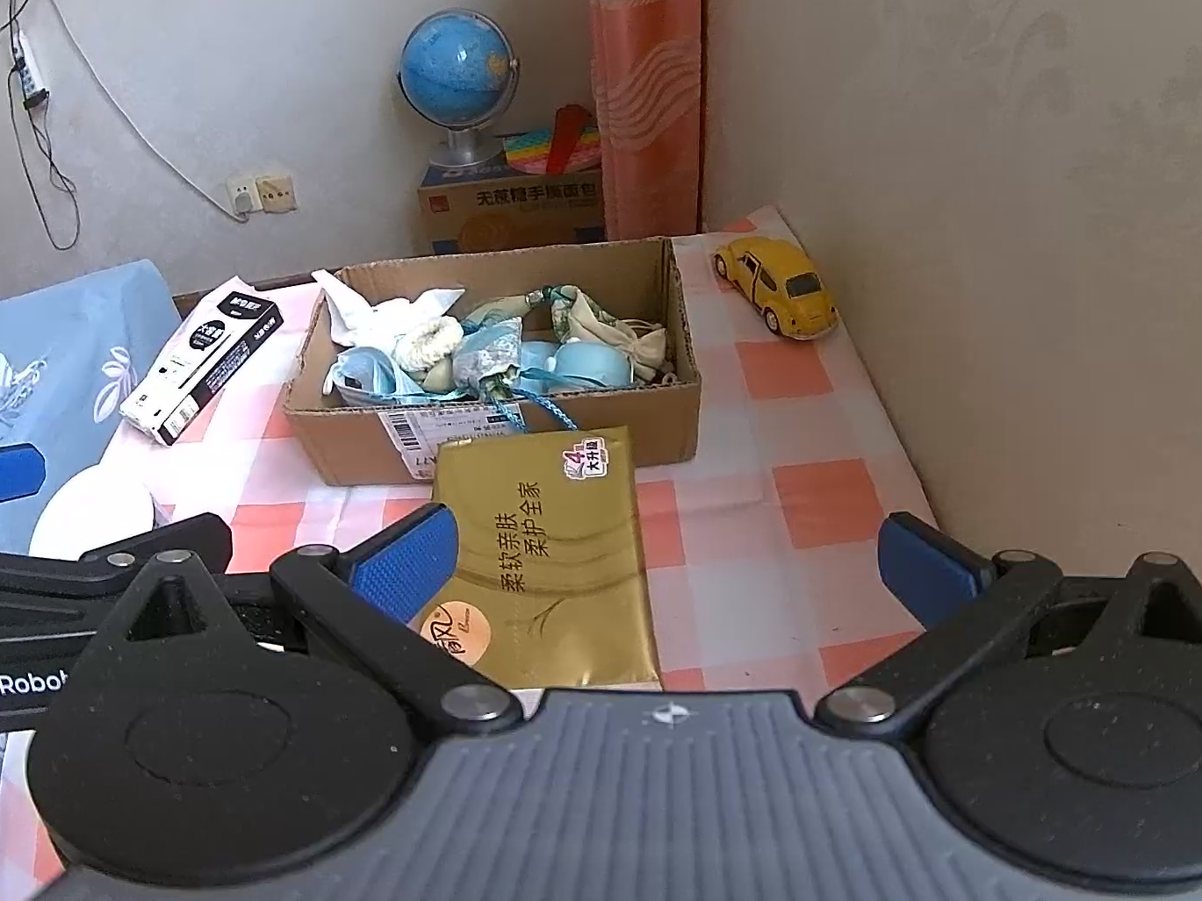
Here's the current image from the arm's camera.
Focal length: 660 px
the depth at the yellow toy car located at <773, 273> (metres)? 0.450 metres
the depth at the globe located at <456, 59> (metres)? 0.956 metres
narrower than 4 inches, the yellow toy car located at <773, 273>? Yes
